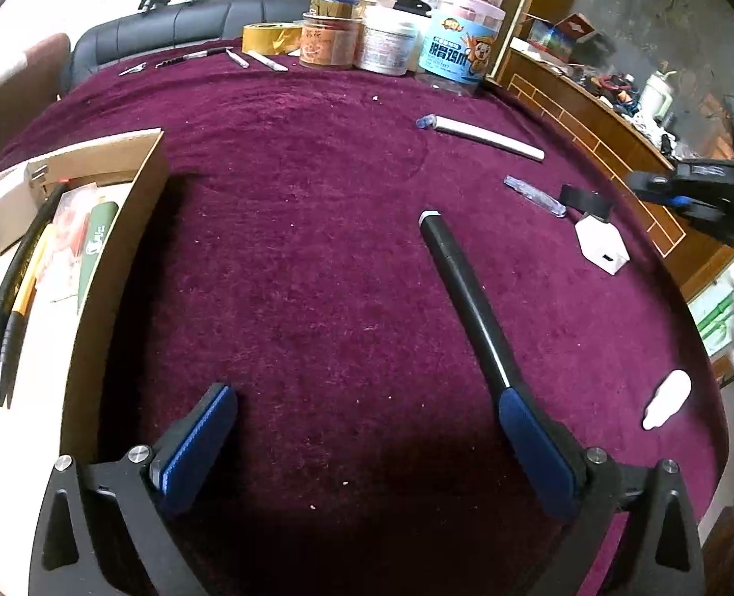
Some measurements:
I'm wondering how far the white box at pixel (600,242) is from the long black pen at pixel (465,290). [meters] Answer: Around 0.156m
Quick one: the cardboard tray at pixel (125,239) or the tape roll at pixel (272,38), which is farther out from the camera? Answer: The tape roll
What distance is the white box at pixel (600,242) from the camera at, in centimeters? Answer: Around 20.2cm
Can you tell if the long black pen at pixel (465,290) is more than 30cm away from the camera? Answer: No
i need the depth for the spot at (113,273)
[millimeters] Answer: Around 103mm
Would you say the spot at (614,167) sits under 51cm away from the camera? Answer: No
